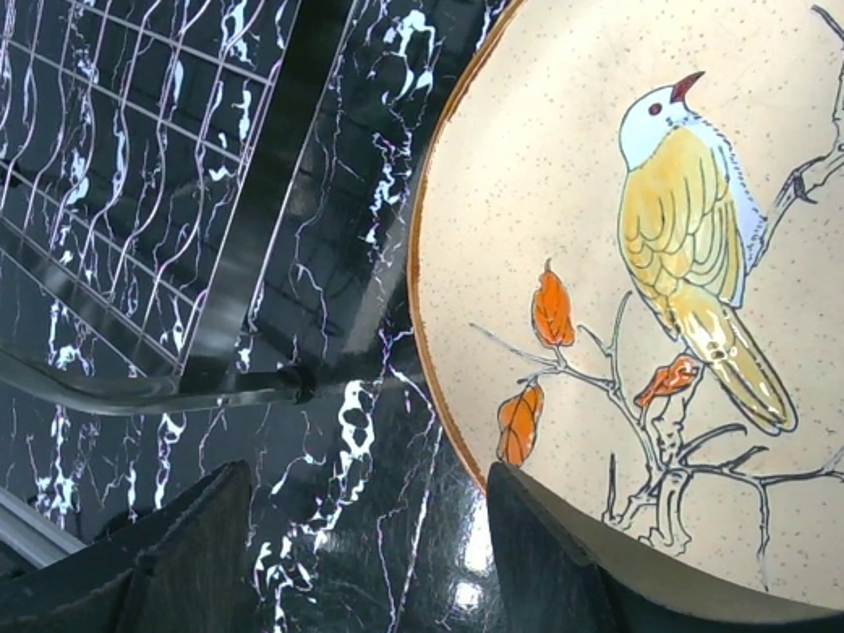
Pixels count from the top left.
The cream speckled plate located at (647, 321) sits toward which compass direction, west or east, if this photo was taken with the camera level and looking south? west
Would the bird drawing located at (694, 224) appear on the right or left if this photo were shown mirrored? left
